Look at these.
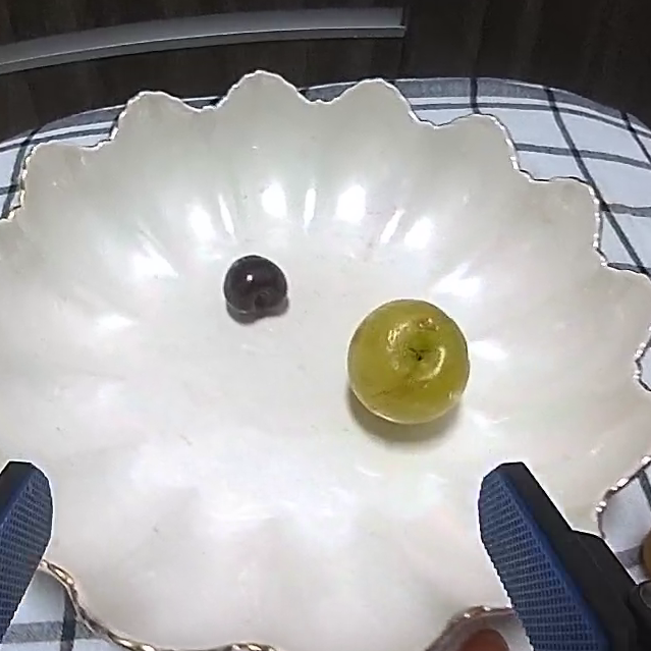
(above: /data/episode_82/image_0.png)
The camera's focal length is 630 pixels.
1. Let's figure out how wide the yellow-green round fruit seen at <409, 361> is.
Roughly 4.7 centimetres.
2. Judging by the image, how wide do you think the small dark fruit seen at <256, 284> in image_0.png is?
Best guess: 2.8 centimetres.
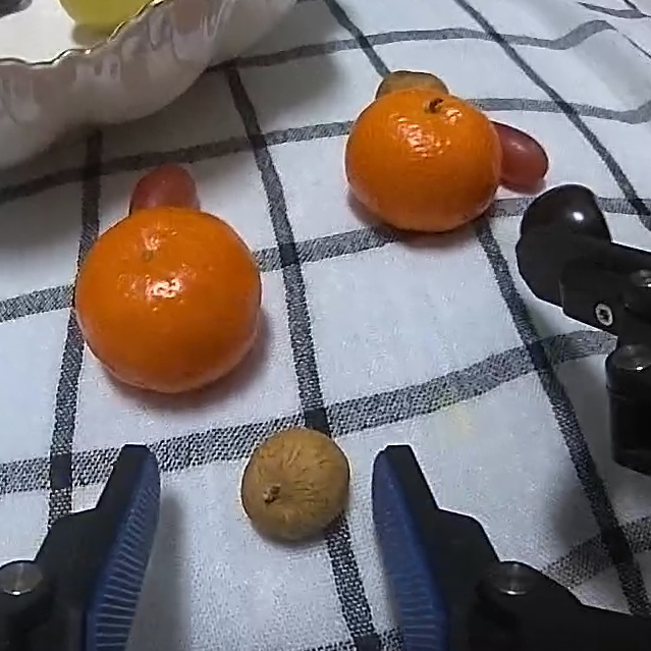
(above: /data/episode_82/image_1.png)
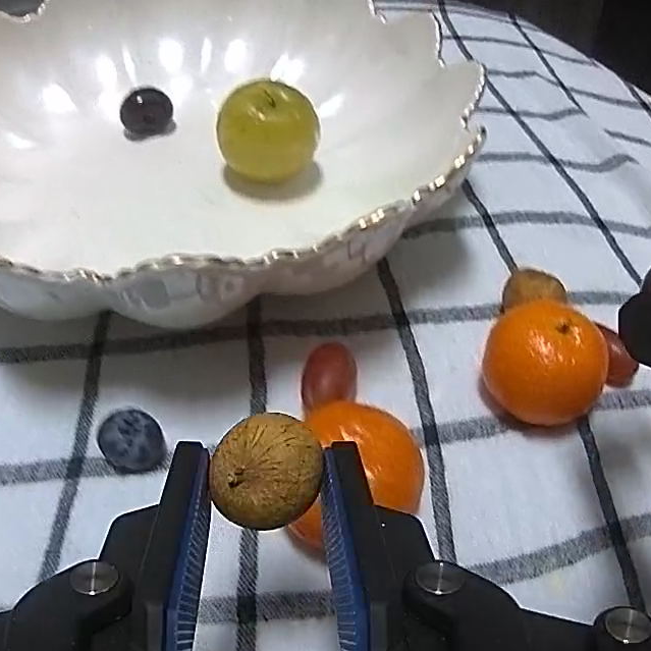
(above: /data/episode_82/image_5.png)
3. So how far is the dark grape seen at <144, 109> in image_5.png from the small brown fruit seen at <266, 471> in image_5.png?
Straight line: 25.5 centimetres.
